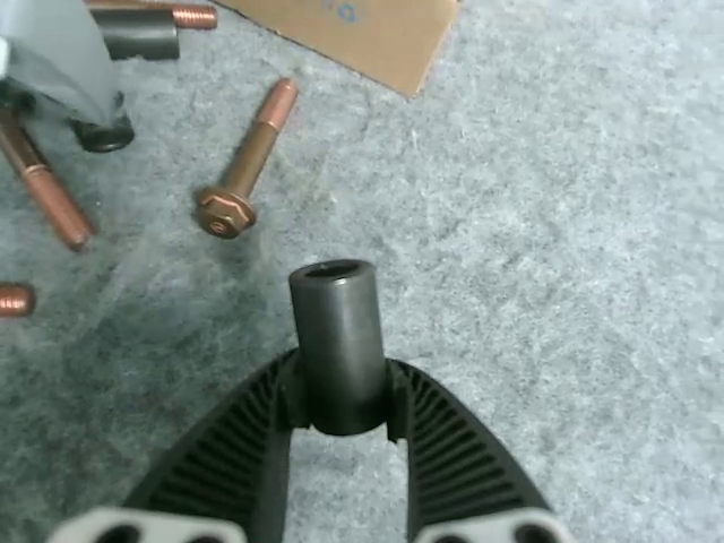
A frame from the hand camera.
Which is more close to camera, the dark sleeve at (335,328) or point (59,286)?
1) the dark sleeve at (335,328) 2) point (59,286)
1) the dark sleeve at (335,328)
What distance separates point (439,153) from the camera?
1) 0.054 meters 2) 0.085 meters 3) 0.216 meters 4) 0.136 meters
3) 0.216 meters
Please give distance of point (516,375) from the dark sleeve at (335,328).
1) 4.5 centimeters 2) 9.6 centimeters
2) 9.6 centimeters
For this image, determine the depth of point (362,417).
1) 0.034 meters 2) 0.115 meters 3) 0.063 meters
2) 0.115 meters
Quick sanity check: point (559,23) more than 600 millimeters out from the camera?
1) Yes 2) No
2) No
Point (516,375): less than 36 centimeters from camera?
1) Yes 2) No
1) Yes
